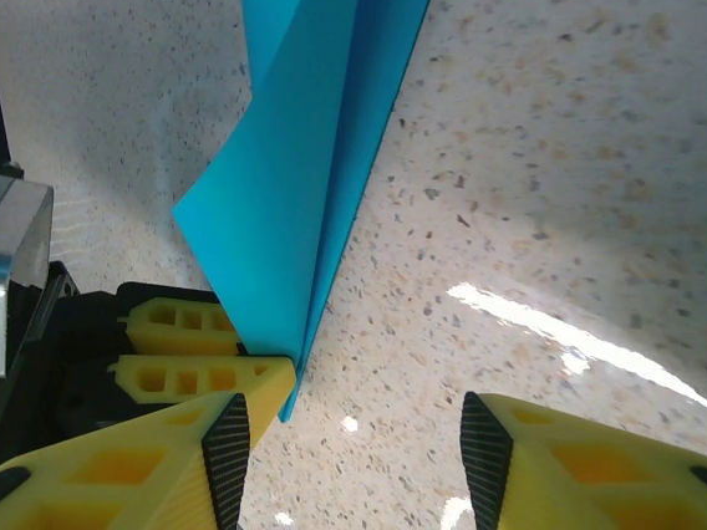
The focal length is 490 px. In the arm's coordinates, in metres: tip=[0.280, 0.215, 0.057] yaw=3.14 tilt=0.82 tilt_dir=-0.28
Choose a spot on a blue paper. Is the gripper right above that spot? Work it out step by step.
Blue paper: at (255, 263)
Spot straight below the gripper: (494, 333)
Gap right in the image ≈ -0.056 m
Gap up in the image ≈ 0.015 m
Image right, in the arm's axes = (cos(yaw), sin(yaw)) = (cos(3.14), sin(3.14)) = (-1.000, 0.002)
Image up, in the arm's axes = (-sin(yaw), cos(yaw)) = (-0.002, -1.000)
Move = gap right · image right + gap up · image up = -0.056 · (-1.000, 0.002) + 0.015 · (-0.002, -1.000) = (0.056, -0.015) m
Goal = tip + move = (0.280, 0.215) + (0.056, -0.015) = (0.336, 0.200) m
Length of the move = √(0.056² + (-0.015)²) = 0.058 m
Lined up (within 0.02 m)? 0.058 ≥ 0.02, so no
